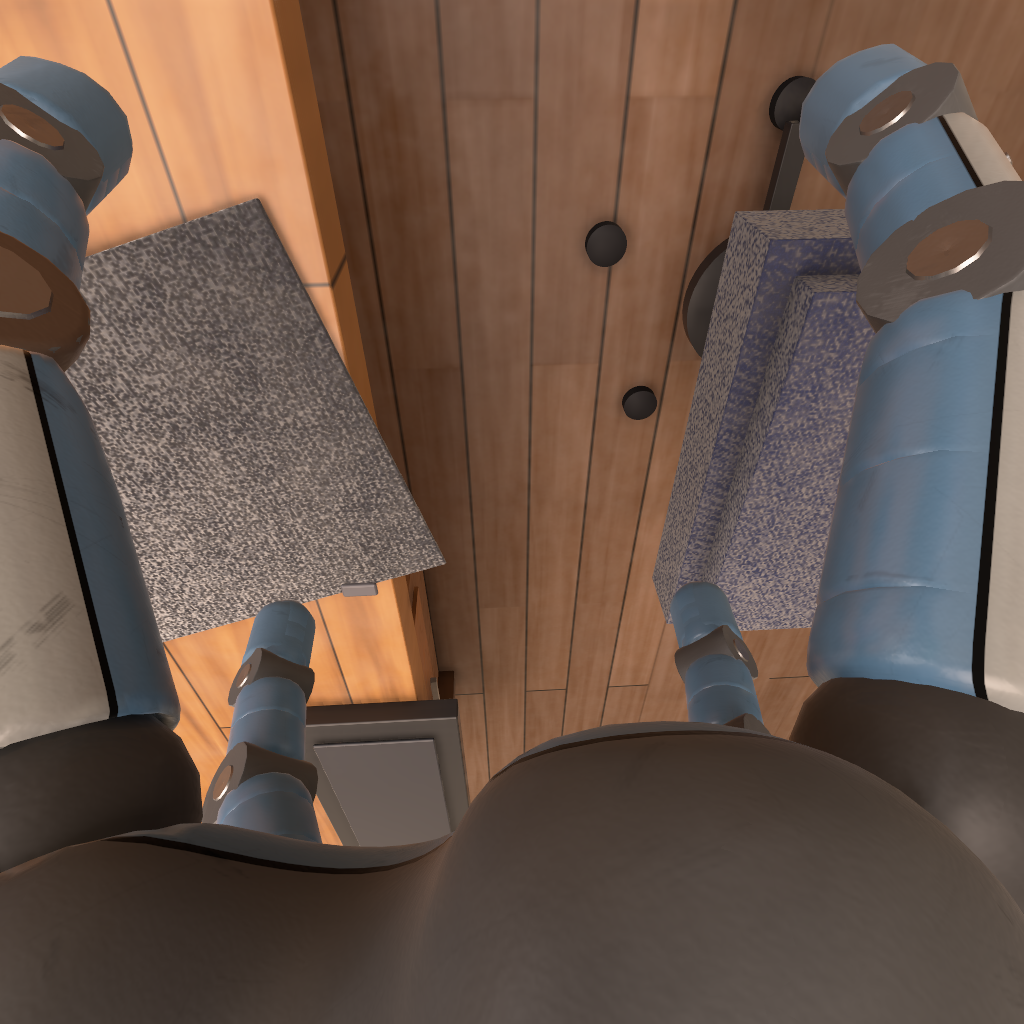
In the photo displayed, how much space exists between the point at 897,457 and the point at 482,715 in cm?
213.1

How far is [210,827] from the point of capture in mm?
51

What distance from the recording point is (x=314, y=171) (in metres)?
0.287

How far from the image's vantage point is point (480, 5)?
2.672 ft

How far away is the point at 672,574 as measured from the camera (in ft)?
2.620

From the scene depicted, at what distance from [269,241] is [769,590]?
0.671 metres

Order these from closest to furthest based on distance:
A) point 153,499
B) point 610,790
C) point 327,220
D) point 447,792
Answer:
1. point 610,790
2. point 327,220
3. point 153,499
4. point 447,792

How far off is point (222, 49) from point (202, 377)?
15.7cm

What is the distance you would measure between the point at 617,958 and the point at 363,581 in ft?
1.476

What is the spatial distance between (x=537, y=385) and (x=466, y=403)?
15.4 cm

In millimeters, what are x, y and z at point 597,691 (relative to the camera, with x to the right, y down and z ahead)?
(292, 614, 2000)

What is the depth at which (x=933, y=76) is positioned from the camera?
92 millimetres

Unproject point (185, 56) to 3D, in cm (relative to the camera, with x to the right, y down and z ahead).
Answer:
(-13.7, -19.2, 24.6)

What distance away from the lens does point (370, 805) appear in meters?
0.672

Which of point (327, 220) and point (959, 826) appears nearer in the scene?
point (959, 826)

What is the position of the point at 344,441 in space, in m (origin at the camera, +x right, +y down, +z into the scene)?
(-0.107, -0.045, 0.372)

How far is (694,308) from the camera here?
3.395ft

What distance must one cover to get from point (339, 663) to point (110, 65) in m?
0.436

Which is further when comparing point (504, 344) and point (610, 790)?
point (504, 344)

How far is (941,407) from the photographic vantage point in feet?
0.203

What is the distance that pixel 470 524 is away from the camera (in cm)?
145.8

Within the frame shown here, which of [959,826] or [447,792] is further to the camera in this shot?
[447,792]

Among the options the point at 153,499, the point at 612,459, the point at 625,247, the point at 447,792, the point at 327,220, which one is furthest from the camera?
the point at 612,459
